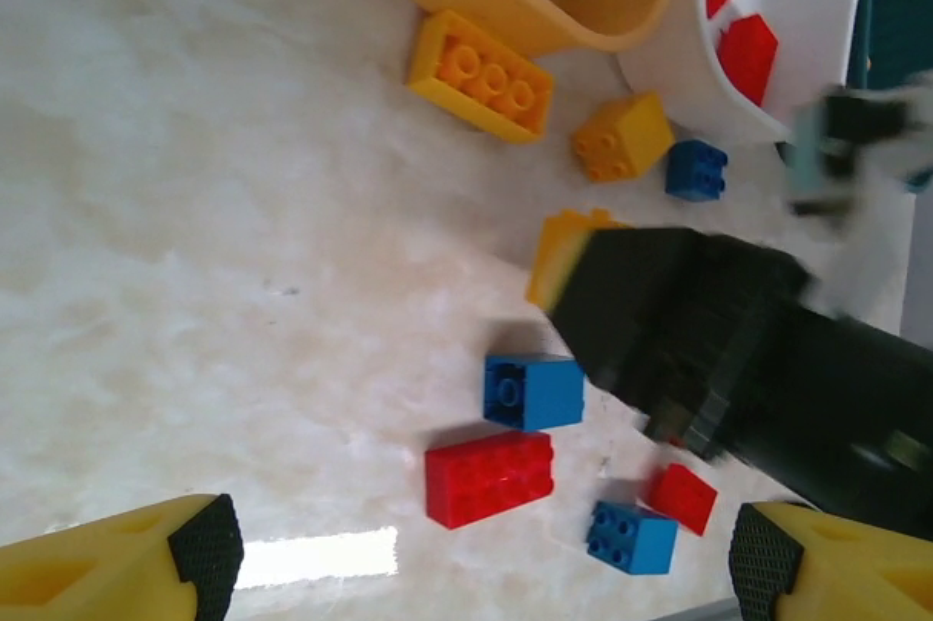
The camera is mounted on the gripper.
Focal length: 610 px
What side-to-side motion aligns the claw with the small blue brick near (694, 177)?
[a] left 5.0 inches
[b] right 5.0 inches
[b]
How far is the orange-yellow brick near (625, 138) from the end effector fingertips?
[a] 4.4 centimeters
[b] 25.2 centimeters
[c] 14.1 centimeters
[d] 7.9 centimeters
[b]
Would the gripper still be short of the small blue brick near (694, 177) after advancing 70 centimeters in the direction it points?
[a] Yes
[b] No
[b]
